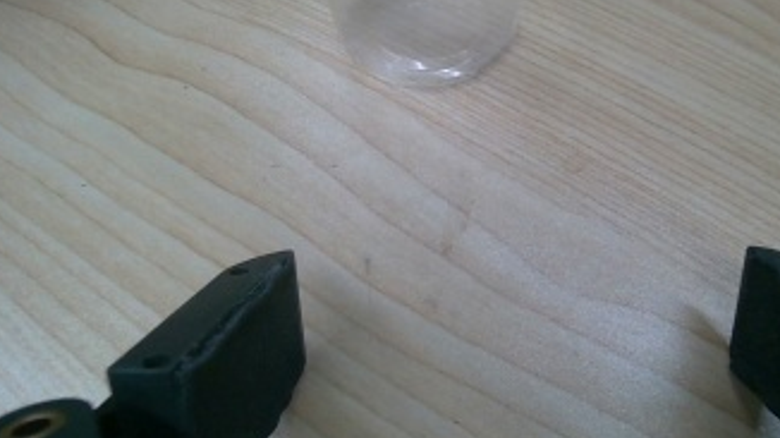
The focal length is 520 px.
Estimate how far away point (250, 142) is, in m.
0.125
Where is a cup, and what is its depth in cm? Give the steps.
Location: (424, 3)
Edge pixels: (336, 17), (515, 17)
Apparent size = 515 − 336 = 179 px
Actual size ≈ 5.1 cm
Depth = focal length × actual size ÷ apparent size = 520 × 5.1 ÷ 179 = 14.8 cm
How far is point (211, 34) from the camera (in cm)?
14.4
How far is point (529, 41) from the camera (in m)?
0.142
